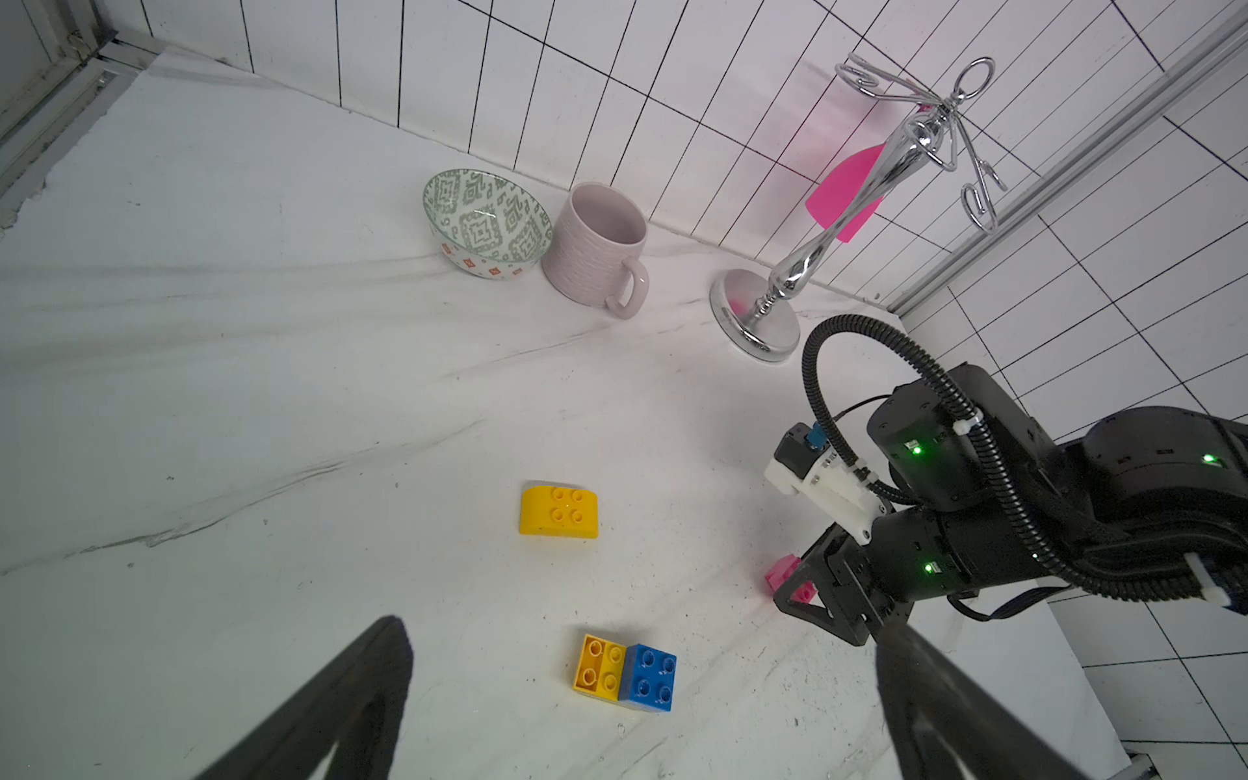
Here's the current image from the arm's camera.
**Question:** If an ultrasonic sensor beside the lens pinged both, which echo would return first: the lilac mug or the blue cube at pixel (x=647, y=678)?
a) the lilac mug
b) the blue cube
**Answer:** b

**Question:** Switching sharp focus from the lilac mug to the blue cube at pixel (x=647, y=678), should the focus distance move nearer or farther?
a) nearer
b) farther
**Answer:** a

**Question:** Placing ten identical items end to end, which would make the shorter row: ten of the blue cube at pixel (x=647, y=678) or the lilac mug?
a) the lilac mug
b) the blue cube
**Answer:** b

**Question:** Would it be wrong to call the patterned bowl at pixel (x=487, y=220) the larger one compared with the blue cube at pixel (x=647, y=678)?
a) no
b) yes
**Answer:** a

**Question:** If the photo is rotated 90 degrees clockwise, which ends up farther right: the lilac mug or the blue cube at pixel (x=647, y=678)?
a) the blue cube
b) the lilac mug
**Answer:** b

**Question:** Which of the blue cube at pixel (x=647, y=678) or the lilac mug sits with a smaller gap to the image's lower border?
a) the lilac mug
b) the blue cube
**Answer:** b

